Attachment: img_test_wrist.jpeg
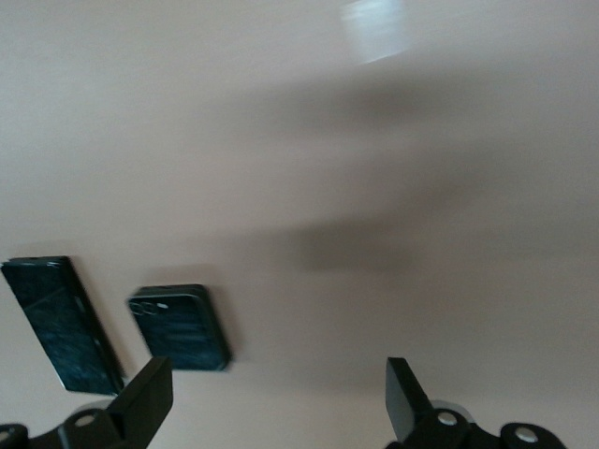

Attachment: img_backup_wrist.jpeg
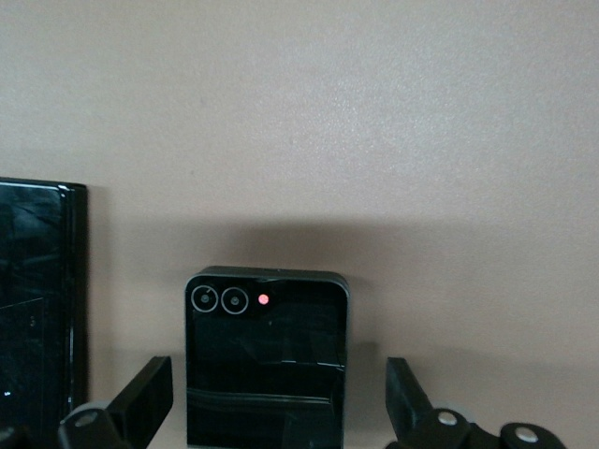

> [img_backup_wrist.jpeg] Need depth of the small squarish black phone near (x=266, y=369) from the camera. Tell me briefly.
Around 6.2 inches.
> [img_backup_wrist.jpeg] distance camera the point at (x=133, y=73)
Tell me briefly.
About 6.3 inches.
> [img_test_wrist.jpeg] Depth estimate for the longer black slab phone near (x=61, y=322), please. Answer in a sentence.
It's roughly 13.5 inches from the lens.
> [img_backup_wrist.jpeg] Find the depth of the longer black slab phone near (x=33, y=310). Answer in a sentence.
It's about 6.6 inches away.
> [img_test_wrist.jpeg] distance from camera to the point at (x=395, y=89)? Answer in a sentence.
It's about 7.8 inches away.
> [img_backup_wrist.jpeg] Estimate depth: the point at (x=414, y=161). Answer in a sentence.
I'd estimate 6.1 inches.
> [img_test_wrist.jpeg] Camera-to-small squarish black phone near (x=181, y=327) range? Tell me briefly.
Around 12.0 inches.
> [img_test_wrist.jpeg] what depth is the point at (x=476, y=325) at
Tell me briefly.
Depth: 10.0 inches.
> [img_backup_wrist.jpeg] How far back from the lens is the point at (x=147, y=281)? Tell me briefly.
About 6.8 inches.
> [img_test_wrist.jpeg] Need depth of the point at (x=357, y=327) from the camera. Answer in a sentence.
That's 10.9 inches.
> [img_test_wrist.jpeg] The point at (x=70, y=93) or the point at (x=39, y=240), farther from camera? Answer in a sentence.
The point at (x=39, y=240) is farther.
